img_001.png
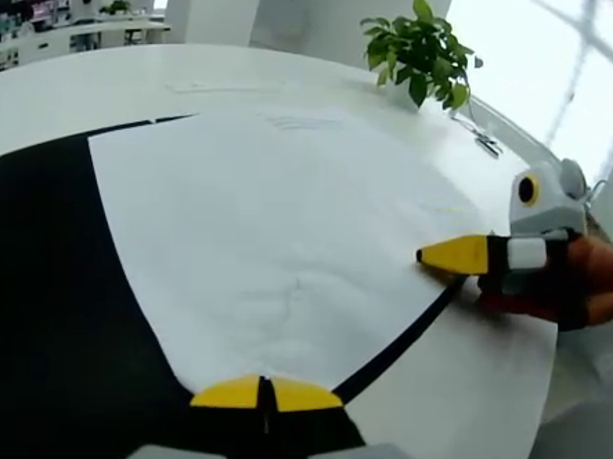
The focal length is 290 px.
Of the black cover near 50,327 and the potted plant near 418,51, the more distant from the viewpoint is the potted plant.
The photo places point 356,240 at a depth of 8 inches.
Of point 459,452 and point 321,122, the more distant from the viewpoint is point 321,122.
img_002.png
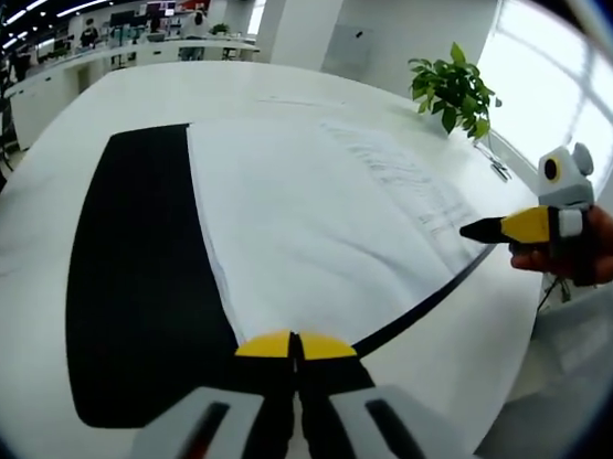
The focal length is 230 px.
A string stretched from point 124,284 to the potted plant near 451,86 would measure 39 inches.
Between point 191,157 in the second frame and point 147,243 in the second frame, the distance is 5 inches.
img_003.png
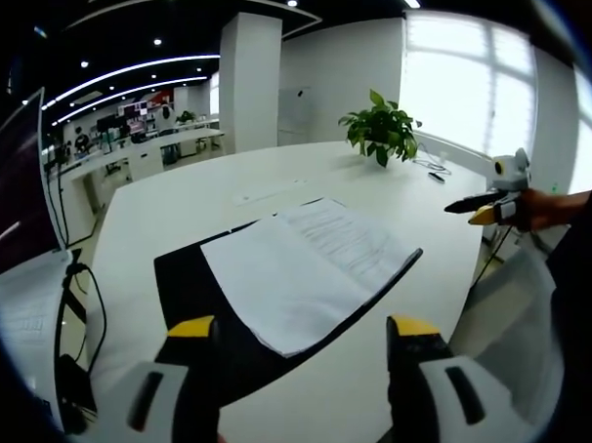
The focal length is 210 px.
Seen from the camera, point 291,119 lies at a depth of 132 inches.
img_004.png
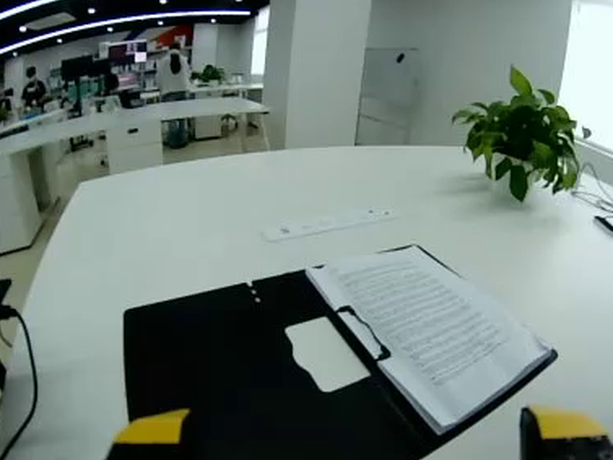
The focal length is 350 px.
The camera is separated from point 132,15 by 208 inches.
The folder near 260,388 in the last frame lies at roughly 13 inches from the camera.
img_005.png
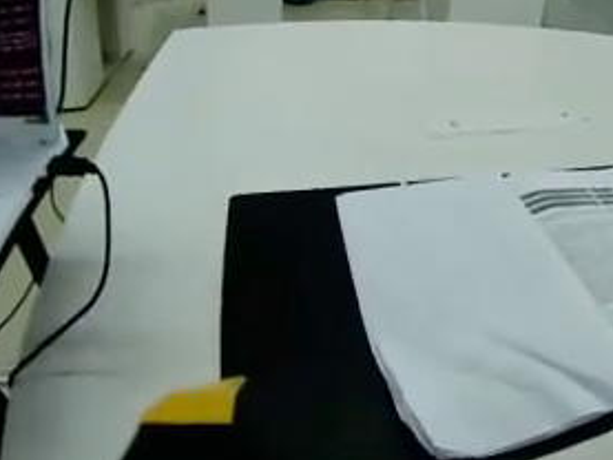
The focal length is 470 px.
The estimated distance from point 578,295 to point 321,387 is 9 inches.
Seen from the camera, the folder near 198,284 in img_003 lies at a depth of 12 inches.
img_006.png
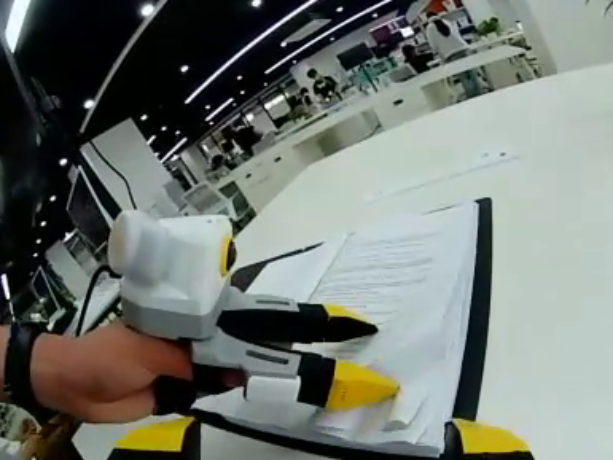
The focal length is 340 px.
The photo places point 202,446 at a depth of 10 inches.
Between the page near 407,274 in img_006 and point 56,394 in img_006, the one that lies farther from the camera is the page near 407,274 in img_006.
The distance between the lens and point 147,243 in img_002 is 5 inches.
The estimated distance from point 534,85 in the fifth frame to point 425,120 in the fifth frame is 11 inches.
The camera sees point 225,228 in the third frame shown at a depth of 18 inches.
